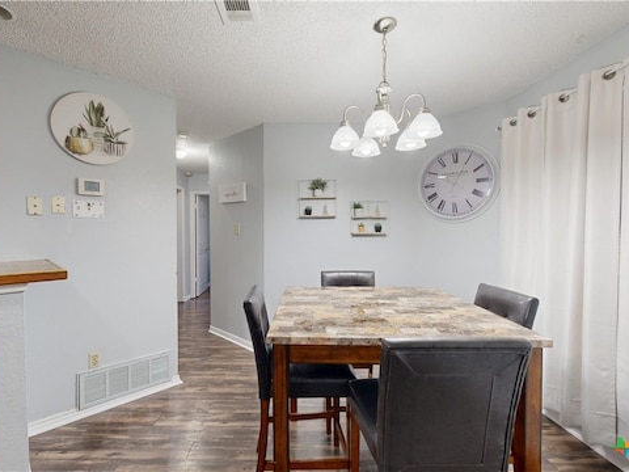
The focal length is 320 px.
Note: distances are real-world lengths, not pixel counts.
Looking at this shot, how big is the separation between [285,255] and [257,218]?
0.49 m

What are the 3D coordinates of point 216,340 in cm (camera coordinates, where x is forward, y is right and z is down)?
(364, -113, 119)

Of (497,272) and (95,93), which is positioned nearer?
(95,93)

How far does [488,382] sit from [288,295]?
123 cm

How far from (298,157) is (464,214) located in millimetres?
1683

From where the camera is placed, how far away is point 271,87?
2470 millimetres

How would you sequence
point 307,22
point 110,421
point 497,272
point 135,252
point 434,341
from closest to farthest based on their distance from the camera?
point 434,341 → point 307,22 → point 110,421 → point 135,252 → point 497,272

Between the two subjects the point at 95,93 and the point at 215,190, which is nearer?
the point at 95,93

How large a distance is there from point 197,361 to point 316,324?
2.18m

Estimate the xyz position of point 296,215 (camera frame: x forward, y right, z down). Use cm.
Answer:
(330, -19, -21)

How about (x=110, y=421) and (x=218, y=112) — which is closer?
(x=110, y=421)

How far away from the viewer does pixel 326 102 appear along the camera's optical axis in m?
2.80

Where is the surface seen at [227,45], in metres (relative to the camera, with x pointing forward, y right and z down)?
(1.89, -0.52, -1.13)

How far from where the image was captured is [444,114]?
3.18 meters

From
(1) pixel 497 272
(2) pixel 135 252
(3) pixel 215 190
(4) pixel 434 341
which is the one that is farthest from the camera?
(3) pixel 215 190

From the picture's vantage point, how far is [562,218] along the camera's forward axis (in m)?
2.12

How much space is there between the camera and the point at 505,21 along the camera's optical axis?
5.83 ft

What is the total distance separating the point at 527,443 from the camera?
1229mm

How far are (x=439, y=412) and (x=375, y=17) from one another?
180cm

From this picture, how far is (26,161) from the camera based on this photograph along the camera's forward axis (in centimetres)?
190

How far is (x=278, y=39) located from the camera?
6.06ft

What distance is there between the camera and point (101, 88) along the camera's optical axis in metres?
2.21

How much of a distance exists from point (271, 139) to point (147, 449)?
107 inches
